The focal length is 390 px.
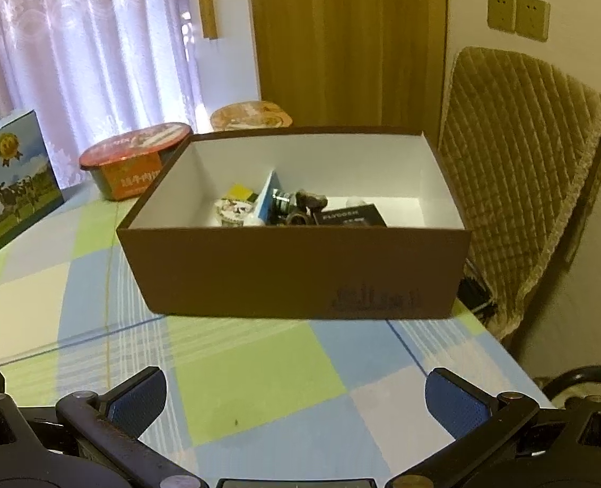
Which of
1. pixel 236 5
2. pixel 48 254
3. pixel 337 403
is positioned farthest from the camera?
pixel 236 5

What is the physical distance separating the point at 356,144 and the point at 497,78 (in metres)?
0.44

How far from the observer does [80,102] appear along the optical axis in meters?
1.30

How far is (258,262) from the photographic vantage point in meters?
0.37

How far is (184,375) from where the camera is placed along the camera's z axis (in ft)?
1.19

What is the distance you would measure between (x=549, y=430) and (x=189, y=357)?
0.36 meters

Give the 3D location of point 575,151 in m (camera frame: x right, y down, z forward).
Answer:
(0.492, -0.176, 0.576)

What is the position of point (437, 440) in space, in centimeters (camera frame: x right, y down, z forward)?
(11.6, 16.1, 28.7)

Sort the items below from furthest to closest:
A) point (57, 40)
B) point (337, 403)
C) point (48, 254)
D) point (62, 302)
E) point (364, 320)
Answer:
point (57, 40)
point (48, 254)
point (62, 302)
point (364, 320)
point (337, 403)

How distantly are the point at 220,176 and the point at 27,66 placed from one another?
1.20 m

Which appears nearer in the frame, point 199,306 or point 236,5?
point 199,306

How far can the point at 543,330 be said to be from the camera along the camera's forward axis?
33.15 inches

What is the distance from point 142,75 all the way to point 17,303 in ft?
3.77

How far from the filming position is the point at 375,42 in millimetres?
816

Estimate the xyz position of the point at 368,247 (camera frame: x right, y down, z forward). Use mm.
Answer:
(59, 3, 344)

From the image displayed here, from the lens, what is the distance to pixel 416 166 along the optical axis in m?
0.55

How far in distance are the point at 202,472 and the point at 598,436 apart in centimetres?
29.9

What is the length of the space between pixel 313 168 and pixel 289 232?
246 millimetres

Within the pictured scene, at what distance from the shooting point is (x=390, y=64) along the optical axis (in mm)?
865

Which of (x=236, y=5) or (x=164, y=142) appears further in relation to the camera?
(x=236, y=5)

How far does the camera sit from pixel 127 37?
1232 mm

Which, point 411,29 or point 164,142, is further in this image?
point 411,29

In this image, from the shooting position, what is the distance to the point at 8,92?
1124 mm
